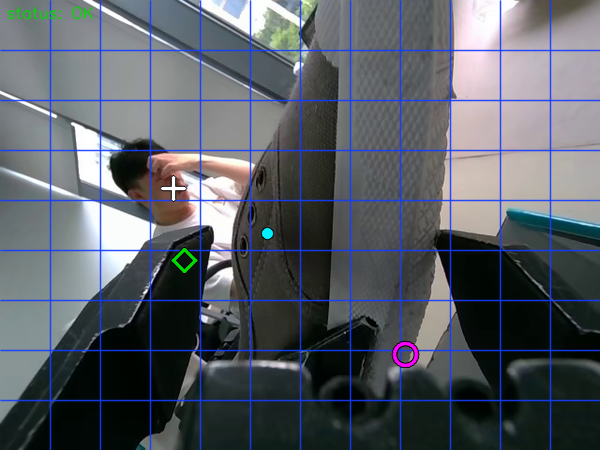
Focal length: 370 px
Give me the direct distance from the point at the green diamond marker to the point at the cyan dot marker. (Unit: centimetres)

Roughly 3.7cm

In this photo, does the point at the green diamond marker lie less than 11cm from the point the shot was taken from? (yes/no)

Yes

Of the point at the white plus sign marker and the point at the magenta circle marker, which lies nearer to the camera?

The point at the magenta circle marker

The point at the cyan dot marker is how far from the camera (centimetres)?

Roughly 11.3cm

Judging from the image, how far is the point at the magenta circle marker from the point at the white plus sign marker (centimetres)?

Roughly 90.9cm

